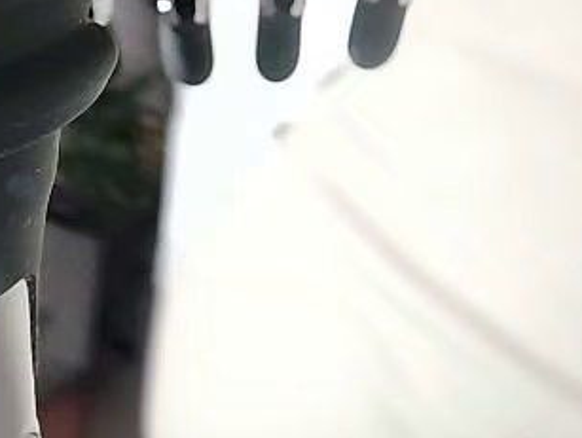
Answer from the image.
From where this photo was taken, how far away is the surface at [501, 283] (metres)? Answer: 0.416 metres.
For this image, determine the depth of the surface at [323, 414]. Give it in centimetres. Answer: 54.0 centimetres.
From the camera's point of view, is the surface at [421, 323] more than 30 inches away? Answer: No.
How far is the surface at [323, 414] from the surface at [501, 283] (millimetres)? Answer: 209 millimetres.
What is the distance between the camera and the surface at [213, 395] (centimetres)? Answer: 68.6 centimetres.
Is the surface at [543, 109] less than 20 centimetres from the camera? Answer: No.
